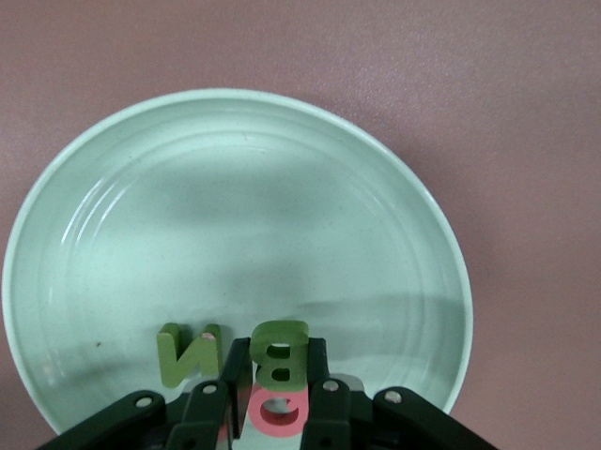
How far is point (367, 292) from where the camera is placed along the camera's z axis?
0.167 meters

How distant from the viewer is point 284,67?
0.149 metres

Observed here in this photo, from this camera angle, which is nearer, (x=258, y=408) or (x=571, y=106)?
(x=571, y=106)

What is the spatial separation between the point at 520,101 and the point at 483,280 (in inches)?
3.10

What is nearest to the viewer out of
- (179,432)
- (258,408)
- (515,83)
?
(179,432)

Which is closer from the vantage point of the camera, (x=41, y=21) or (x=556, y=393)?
(x=41, y=21)

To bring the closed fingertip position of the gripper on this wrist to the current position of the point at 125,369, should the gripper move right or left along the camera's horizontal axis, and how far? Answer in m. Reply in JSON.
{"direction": "left", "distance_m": 0.078}

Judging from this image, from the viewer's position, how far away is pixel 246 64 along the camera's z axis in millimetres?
150

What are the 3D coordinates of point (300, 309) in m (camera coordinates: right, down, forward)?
(-0.001, 0.039, 0.171)

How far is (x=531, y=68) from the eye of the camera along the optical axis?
0.145 meters

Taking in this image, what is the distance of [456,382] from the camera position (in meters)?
0.149

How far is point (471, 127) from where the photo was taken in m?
0.151

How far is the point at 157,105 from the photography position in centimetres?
13.0

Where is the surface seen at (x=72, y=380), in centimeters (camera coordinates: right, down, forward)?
(-11.0, 7.4, 17.2)

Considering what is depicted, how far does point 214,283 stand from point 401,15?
0.457 feet

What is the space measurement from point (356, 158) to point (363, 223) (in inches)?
1.17

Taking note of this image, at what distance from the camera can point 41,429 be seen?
0.649ft

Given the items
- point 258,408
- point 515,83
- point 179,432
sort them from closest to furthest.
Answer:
point 179,432 → point 515,83 → point 258,408

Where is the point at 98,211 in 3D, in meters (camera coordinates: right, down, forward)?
(-0.091, -0.007, 0.161)

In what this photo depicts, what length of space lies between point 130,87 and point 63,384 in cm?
14.1

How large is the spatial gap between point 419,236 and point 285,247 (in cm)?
5.8

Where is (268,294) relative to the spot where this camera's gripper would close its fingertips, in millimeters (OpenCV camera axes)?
(-5, -28, 6)

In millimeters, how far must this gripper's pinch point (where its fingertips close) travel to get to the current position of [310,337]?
19

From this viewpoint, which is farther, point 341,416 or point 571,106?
point 571,106

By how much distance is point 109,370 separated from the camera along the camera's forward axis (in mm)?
179

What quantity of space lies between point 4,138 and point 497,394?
263mm

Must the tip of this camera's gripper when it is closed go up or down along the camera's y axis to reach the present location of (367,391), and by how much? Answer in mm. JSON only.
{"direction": "down", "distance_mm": 21}
